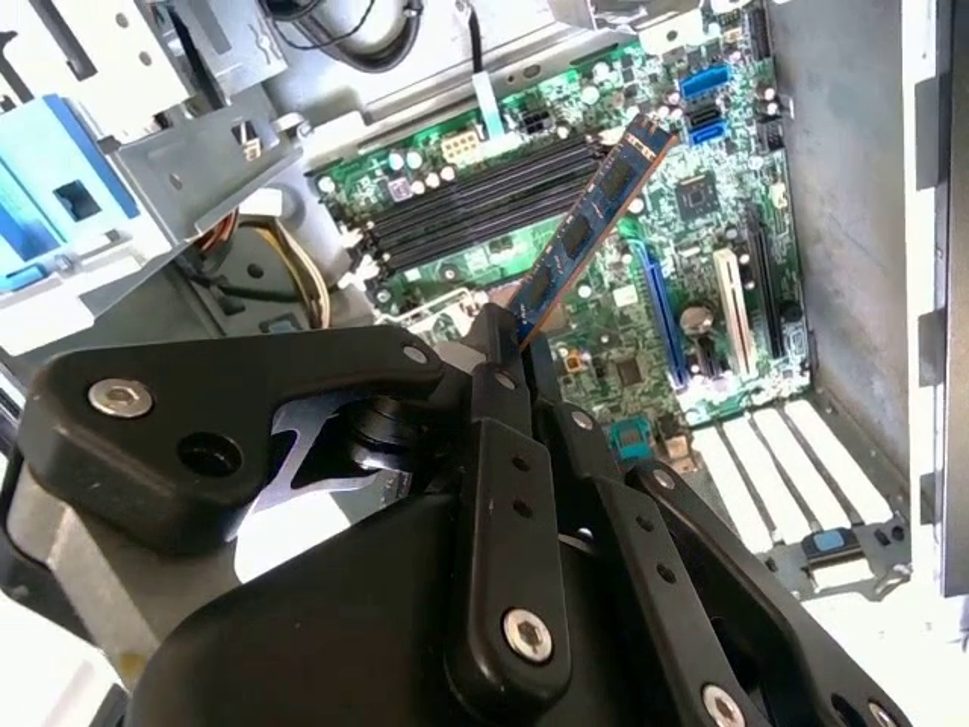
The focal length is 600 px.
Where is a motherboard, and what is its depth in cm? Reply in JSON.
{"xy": [677, 333], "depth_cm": 37.7}
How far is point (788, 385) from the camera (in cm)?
39.6
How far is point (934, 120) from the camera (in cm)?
16.9
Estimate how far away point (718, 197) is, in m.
0.331
